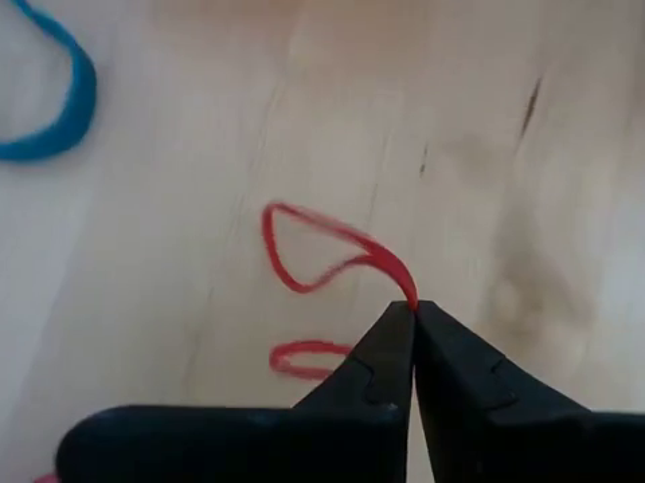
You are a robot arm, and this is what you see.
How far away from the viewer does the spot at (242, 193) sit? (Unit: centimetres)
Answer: 15.4 centimetres
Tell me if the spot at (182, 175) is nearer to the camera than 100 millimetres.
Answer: Nope
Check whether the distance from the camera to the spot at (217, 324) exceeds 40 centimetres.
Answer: Nope
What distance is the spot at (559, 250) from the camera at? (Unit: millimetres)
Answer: 164 millimetres
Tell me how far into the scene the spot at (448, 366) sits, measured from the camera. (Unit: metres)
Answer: 0.069 metres
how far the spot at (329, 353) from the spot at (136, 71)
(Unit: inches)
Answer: 4.6 inches
